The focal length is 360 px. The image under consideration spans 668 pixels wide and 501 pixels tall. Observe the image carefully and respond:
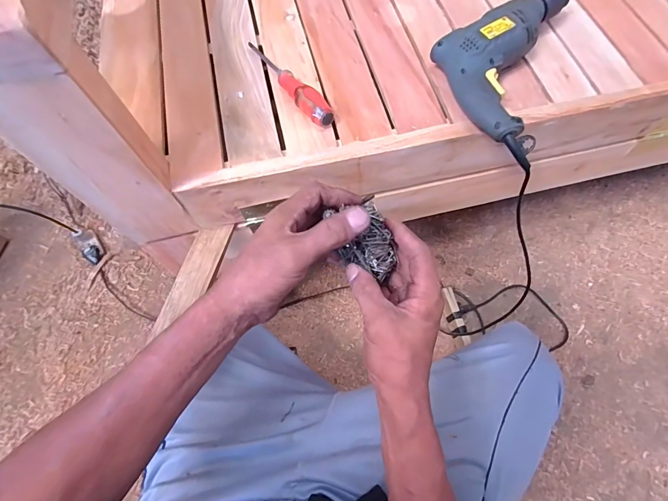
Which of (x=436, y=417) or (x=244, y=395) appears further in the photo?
(x=244, y=395)

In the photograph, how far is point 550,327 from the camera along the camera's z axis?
856mm

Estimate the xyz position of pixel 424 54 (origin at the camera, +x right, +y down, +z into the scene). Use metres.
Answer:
(0.145, -0.307, 0.571)

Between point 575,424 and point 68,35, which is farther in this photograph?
point 575,424

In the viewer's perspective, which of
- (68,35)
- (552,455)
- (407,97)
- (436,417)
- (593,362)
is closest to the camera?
(68,35)

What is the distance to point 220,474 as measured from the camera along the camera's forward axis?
1.550 feet

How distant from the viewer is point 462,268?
0.94 metres

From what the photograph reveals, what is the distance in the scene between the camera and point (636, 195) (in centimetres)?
100.4

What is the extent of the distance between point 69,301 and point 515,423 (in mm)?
1007

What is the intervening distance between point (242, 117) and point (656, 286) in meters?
1.06

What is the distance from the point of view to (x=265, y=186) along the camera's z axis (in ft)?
1.67

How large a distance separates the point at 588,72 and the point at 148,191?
66.6 cm

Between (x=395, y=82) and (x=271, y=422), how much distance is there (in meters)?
0.54

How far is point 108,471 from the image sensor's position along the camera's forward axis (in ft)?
0.93

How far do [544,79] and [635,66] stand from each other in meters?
0.17

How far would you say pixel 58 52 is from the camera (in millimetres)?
314

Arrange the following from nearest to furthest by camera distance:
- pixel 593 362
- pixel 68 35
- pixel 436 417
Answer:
1. pixel 68 35
2. pixel 436 417
3. pixel 593 362

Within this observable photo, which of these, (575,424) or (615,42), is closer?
(615,42)

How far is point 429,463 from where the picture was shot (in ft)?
0.98

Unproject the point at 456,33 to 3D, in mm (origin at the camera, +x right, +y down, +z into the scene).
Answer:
(175, -305, 512)

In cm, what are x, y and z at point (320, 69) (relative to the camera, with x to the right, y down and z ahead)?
(-1.8, -27.8, 57.1)

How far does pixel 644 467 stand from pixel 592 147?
2.182 feet

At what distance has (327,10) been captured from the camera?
63.3cm
